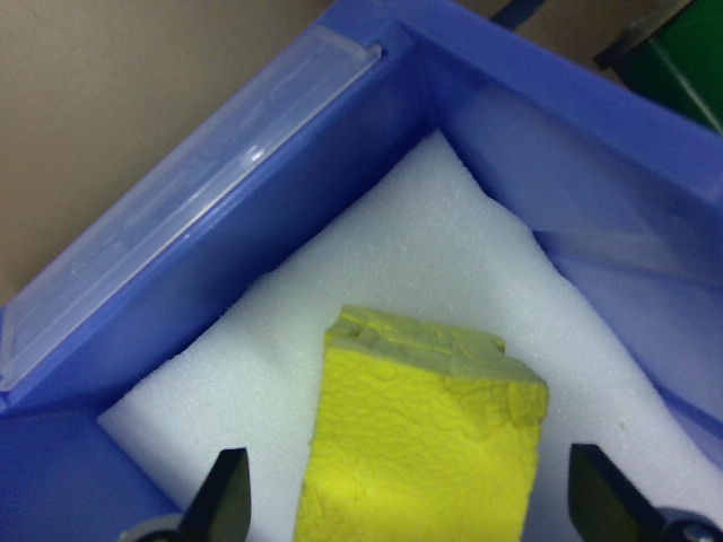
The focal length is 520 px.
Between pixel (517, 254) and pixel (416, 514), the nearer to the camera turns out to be pixel (416, 514).
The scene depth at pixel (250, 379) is 20 cm.
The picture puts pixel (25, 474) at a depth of 16 cm.
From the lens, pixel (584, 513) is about 13 cm away.
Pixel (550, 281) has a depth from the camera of 19 cm.
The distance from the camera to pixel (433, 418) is 14 cm.
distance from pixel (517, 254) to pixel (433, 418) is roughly 8 cm
